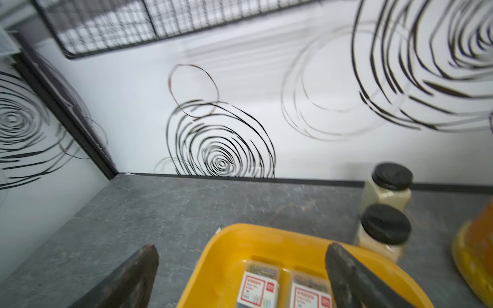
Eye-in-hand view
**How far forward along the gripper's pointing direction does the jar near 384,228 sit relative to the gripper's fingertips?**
2.8 inches

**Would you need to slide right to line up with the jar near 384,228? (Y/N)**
Y

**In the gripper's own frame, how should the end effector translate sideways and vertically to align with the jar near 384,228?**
right: 6.0 inches and down: 2.4 inches

